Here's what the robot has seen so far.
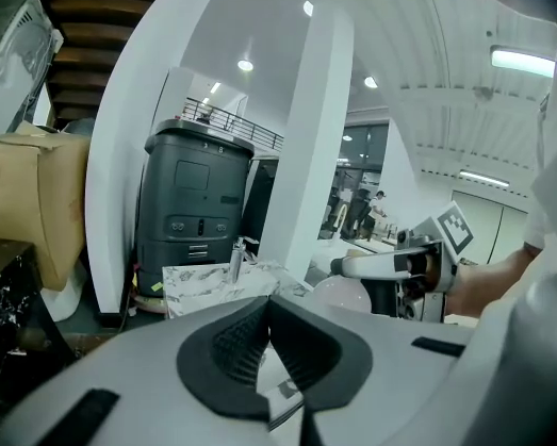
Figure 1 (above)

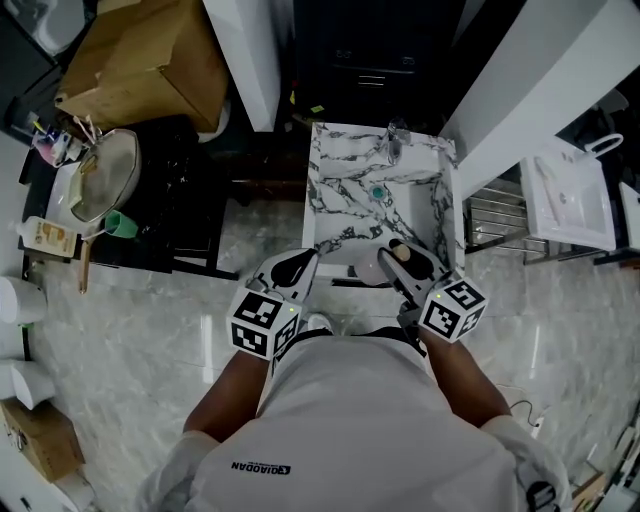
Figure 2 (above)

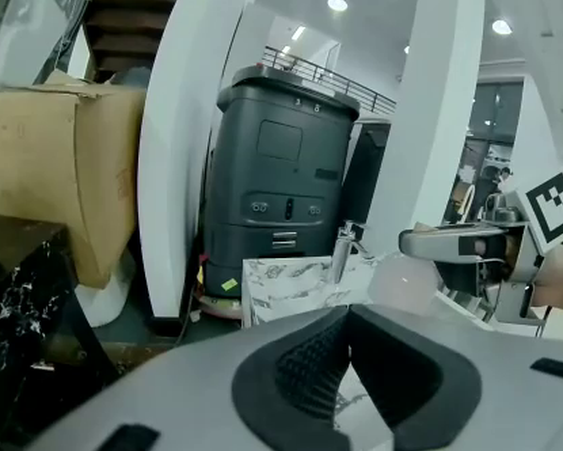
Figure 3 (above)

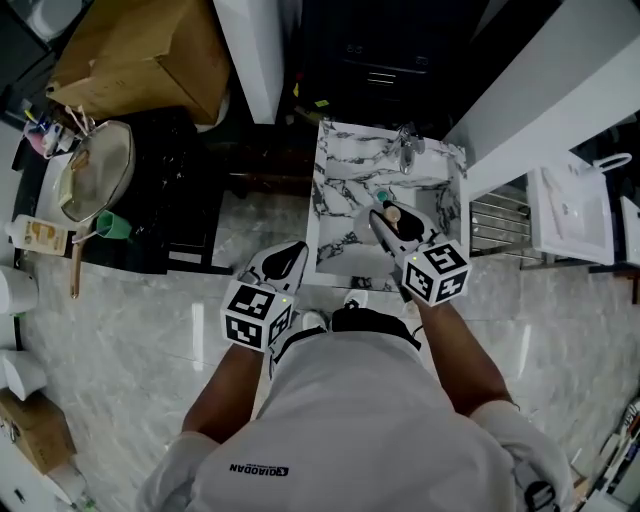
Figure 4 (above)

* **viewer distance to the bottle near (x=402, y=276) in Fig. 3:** 19.5 cm.
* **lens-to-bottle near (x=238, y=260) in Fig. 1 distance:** 51.4 cm.
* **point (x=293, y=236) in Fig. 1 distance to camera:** 77.4 cm.
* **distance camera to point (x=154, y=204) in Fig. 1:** 62.3 cm.
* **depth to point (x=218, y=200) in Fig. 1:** 80.7 cm.
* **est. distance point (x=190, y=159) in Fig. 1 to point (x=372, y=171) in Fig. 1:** 625.7 cm.
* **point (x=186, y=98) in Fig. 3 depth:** 62.0 cm.
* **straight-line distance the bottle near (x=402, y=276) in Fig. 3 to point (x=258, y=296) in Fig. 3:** 27.6 cm.
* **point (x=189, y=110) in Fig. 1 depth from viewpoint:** 424.0 cm.
